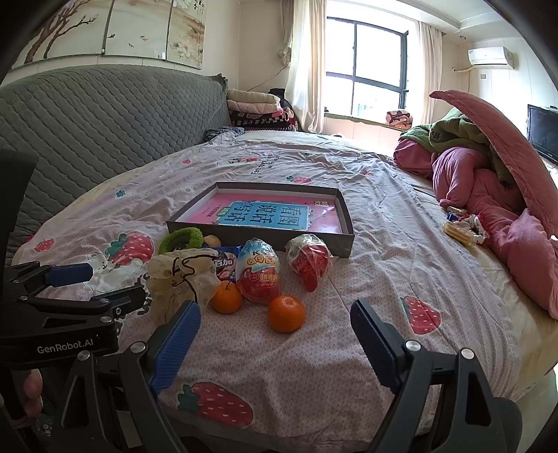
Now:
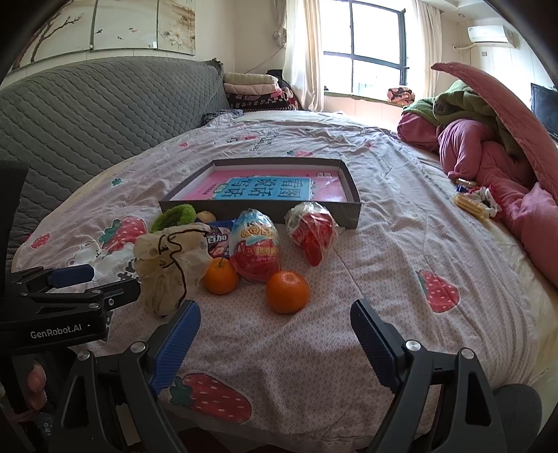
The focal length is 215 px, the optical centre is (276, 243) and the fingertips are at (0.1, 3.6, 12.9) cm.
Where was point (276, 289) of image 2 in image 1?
[277, 311]
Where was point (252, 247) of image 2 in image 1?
[257, 274]
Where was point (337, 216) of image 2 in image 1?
[332, 246]
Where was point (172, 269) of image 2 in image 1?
[184, 290]
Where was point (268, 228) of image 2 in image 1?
[271, 257]
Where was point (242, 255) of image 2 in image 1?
[248, 281]
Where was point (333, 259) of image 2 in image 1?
[327, 286]
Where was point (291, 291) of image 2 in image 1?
[290, 314]
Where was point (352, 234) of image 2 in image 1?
[345, 263]
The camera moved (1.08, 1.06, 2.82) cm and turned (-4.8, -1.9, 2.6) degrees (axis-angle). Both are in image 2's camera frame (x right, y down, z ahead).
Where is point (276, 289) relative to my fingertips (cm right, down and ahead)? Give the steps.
Match in image 1: (277, 311)
Lens distortion: small
Corrected for the turn = (277, 311) rotated by (4.8, 1.9, -2.6) degrees = (287, 291)
Parallax in x = 287 - 276 = 11 px
Pixels from centre = 287 - 276 = 11 px
Depth = (focal length · move right - pixels from centre · move ahead) / parallax = (215 · 1.08 - 11 · 2.82) / 11 = (232.2 - 31.02) / 11 = 201.18 / 11 = 18.3 cm
Right of the camera = (x - centre x) · depth / focal length = (276 - 276) · 18.3 / 215 = 0.0 cm
Down from the camera = (y - centre y) · depth / focal length = (289 - 243) · 18.3 / 215 = 3.9 cm
From the fingertips = (right, down, depth) - fingertips = (0.0, 3.9, 18.3) - (0.1, 3.6, 12.9) = (-0.1, 0.3, 5.4) cm
Between the fingers? no
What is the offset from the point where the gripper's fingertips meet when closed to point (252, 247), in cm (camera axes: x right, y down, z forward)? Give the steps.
Match in image 1: (257, 274)
Lens distortion: small
Corrected for the turn = (257, 274) rotated by (4.8, 1.9, -2.6) degrees = (265, 256)
Parallax in x = 265 - 252 = 13 px
Pixels from centre = 265 - 276 = -11 px
Depth = (focal length · move right - pixels from centre · move ahead) / parallax = (215 · 1.08 - (-11) · 2.82) / 13 = (232.2 - (-31.02)) / 13 = 263.22 / 13 = 20.2 cm
Right of the camera = (x - centre x) · depth / focal length = (252 - 276) · 20.2 / 215 = -2.3 cm
Down from the camera = (y - centre y) · depth / focal length = (247 - 243) · 20.2 / 215 = 0.4 cm
From the fingertips = (right, down, depth) - fingertips = (-2.3, 0.4, 20.2) - (0.1, 3.6, 12.9) = (-2.4, -3.2, 7.3) cm
Between the fingers? no
